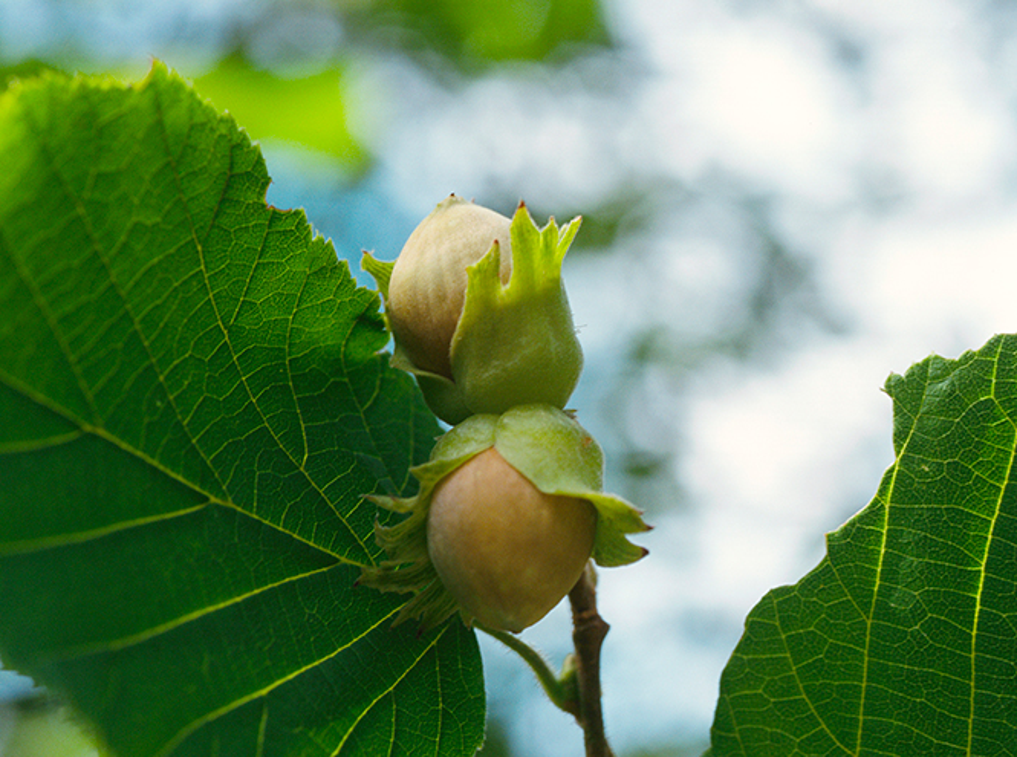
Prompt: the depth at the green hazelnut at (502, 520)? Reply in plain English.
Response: The green hazelnut at (502, 520) sits 11.9 centimeters from the camera.

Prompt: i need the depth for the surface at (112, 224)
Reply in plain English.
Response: The depth of the surface at (112, 224) is 11.6 centimeters.

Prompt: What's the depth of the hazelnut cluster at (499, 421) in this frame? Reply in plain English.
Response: The camera sees the hazelnut cluster at (499, 421) at a depth of 12.7 centimeters.

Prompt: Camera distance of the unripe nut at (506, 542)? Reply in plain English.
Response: The range from the camera to the unripe nut at (506, 542) is 11.9 centimeters.

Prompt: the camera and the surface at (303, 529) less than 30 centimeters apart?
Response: Yes

